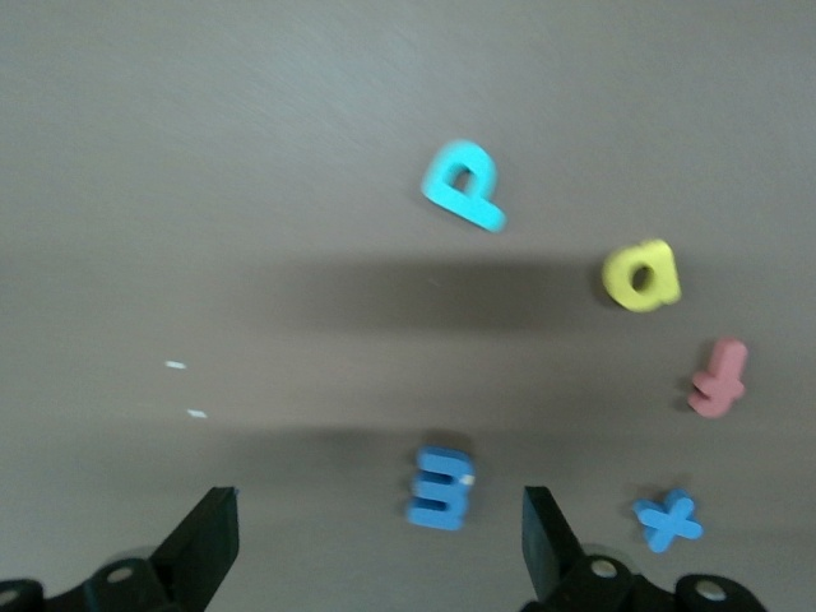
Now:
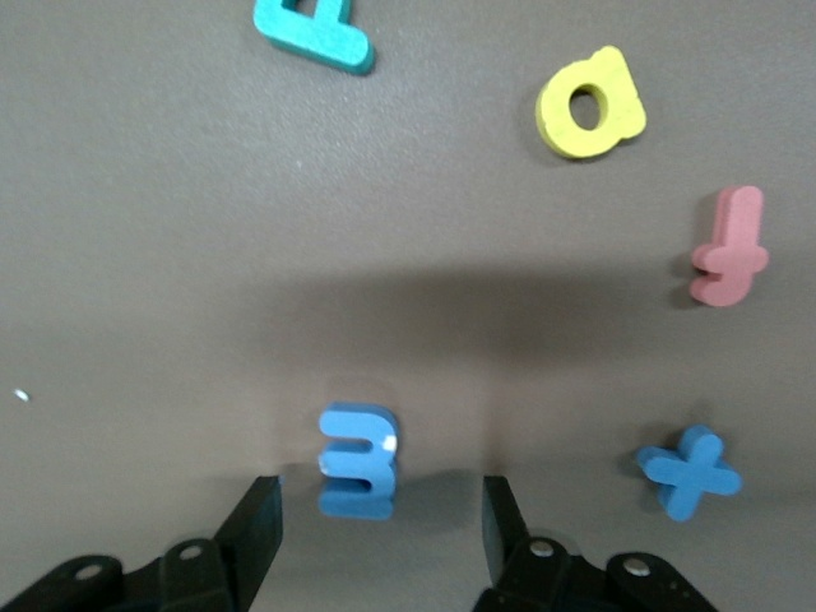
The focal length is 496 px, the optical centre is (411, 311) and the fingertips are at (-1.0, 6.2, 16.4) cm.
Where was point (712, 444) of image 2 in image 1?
[686, 504]
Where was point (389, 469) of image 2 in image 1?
[462, 497]
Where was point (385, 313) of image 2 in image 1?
[477, 392]
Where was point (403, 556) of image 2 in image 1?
[459, 556]
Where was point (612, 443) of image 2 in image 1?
[618, 494]
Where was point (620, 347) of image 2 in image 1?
[634, 430]
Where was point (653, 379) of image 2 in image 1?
[653, 455]
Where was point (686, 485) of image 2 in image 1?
[665, 529]
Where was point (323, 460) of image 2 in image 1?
[417, 487]
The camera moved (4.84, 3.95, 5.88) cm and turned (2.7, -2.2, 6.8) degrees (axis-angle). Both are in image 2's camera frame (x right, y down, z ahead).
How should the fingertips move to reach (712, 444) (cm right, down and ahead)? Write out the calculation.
In image 1: (686, 504)
Lens distortion: small
With the camera's turn undone = (686, 504) rotated by (-2.7, 2.2, -6.8) degrees = (740, 499)
Parallax in y = 499 − 444 = 55 px
Pixels from centre = 499 − 311 = 188 px
Depth = (focal length × move down − pixels from centre × move ahead) ÷ parallax = (496 × 3.95 − 188 × 5.88) ÷ 55 = (1959.2 − 1105.44) ÷ 55 = 853.76 ÷ 55 = 15.5 cm
Right of the camera = (x − centre x) × depth ÷ focal length = (712 − 411) × 15.5 ÷ 496 = 9.4 cm
Down from the camera = (y − centre y) × depth ÷ focal length = (444 − 311) × 15.5 ÷ 496 = 4.2 cm
From the fingertips = (right, down, depth) − fingertips = (9.4, 4.2, 15.5) − (-1.0, 6.2, 16.4) = (10.4, -2.0, -0.9) cm
Would the fingertips close on that exact spot? no
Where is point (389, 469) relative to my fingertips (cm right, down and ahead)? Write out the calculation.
In image 1: (462, 497)
Lens distortion: small
With the camera's turn undone = (462, 497) rotated by (-2.7, 2.2, -6.8) degrees = (506, 517)
Parallax in x = 506 − 389 = 117 px
Pixels from centre = 506 − 411 = 95 px
Depth = (focal length × move right − pixels from centre × move ahead) ÷ parallax = (496 × 4.84 − 95 × 5.88) ÷ 117 = (2400.64 − 558.6) ÷ 117 = 1842.04 ÷ 117 = 15.7 cm
Right of the camera = (x − centre x) × depth ÷ focal length = (389 − 411) × 15.7 ÷ 496 = -0.7 cm
Down from the camera = (y − centre y) × depth ÷ focal length = (469 − 311) × 15.7 ÷ 496 = 5.0 cm
From the fingertips = (right, down, depth) − fingertips = (-0.7, 5.0, 15.7) − (-1.0, 6.2, 16.4) = (0.3, -1.2, -0.7) cm
Would the fingertips close on that exact spot? maybe
